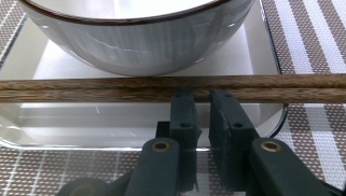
The distance from the camera to the white bowl @ (136, 25) comes out to 2.9 inches.
In this photo, of point (315, 110) and point (122, 49), the one closer to the camera is point (122, 49).
Point (330, 158) has a depth from the camera of 4.5 inches.
